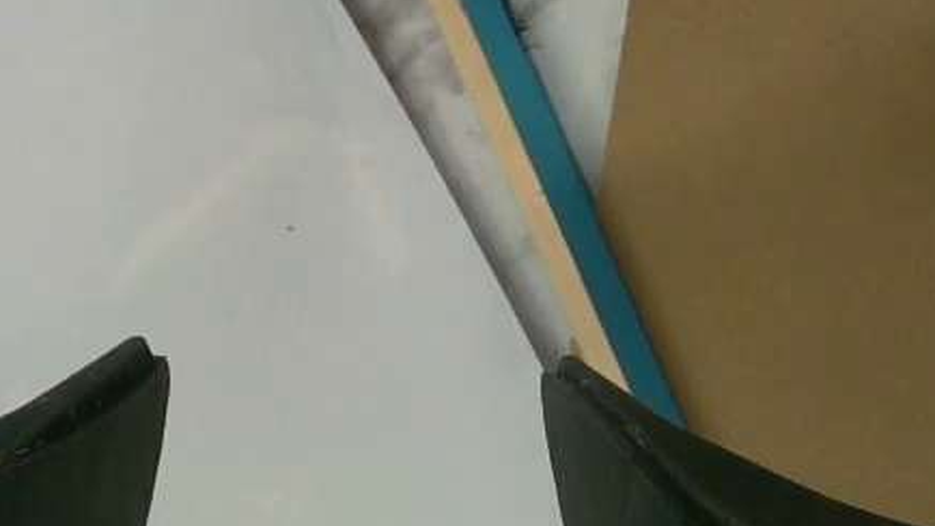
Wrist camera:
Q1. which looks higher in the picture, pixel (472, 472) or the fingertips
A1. The fingertips.

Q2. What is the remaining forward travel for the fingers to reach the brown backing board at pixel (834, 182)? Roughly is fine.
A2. 0.09 metres forward.

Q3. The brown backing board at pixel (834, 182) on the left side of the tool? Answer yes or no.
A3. No.

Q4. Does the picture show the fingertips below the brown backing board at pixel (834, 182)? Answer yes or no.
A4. Yes.

